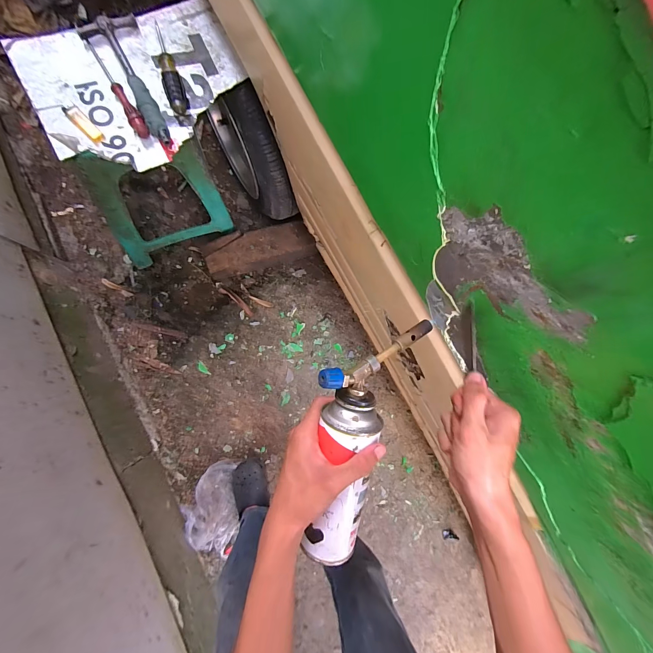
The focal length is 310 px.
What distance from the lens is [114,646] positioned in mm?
516

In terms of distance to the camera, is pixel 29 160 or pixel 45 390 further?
pixel 29 160

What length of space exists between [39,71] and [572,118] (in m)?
0.805

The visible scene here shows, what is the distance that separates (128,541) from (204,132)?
119.3 centimetres

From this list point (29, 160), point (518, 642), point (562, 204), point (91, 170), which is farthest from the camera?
point (29, 160)

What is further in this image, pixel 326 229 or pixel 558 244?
pixel 326 229

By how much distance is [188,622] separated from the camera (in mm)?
740

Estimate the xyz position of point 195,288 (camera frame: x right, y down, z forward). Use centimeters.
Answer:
(-42.9, -12.5, 102.6)

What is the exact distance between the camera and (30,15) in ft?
3.059

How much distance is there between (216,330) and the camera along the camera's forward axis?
3.319ft

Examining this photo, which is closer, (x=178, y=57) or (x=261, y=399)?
(x=178, y=57)

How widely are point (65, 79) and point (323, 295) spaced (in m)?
0.775

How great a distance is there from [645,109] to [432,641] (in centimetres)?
143.0

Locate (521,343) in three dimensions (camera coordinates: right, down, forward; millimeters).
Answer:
(192, 16, 309)

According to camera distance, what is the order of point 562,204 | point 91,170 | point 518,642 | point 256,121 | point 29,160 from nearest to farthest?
1. point 562,204
2. point 518,642
3. point 91,170
4. point 256,121
5. point 29,160

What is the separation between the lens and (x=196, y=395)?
3.234ft

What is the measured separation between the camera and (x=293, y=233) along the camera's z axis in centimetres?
99.5

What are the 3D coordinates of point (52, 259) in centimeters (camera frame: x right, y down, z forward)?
(-75.0, -18.3, 85.8)

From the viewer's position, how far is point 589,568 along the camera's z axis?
0.398m

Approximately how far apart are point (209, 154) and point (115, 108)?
1.798 feet

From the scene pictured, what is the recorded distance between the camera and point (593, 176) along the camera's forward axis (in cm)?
18.8

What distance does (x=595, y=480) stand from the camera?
1.026 ft

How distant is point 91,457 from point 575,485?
2.717 feet
